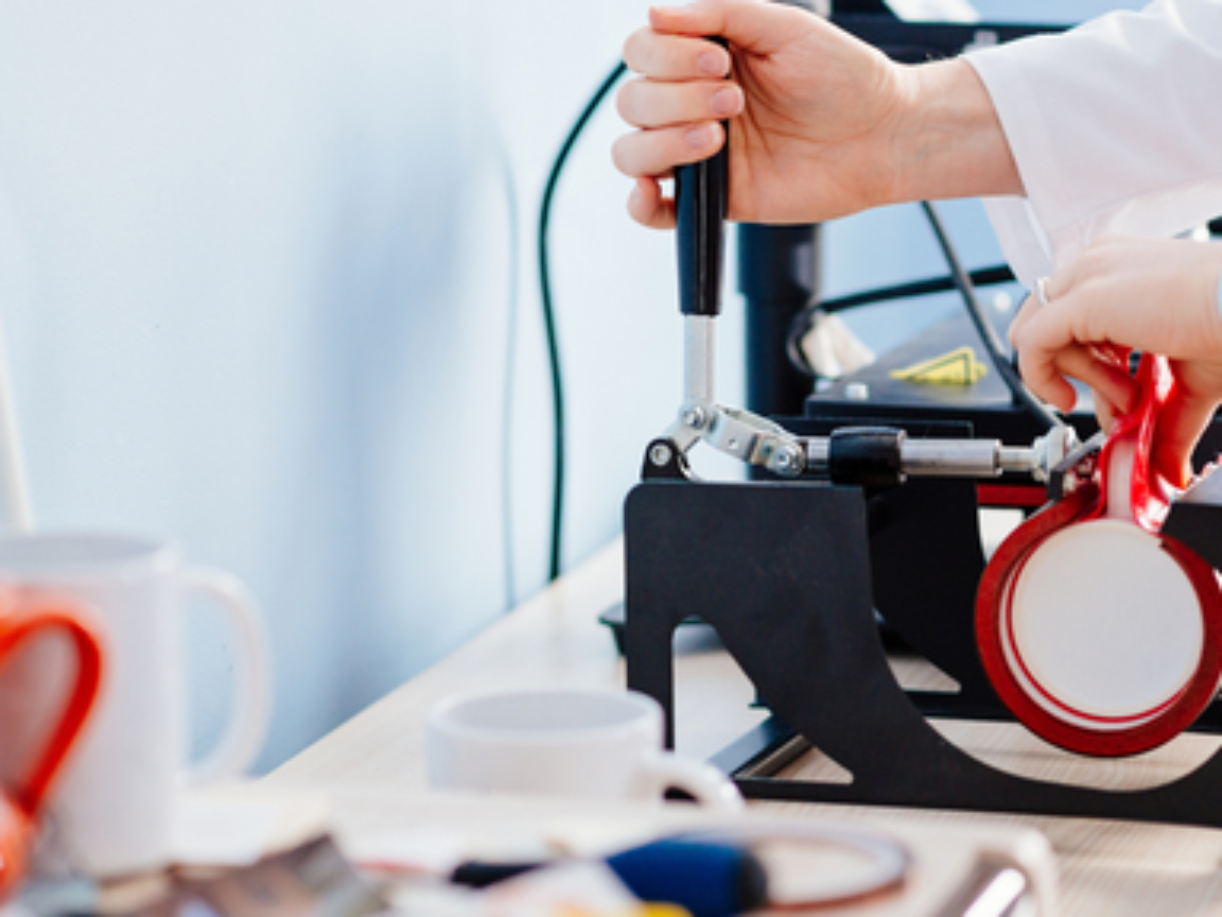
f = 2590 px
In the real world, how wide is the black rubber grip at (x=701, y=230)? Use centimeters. 2.4 cm.
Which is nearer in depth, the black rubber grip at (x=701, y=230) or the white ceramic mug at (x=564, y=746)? The white ceramic mug.
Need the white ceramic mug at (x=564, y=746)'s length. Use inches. 4.4 in.
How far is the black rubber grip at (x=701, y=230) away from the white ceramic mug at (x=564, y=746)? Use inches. 17.6 in.
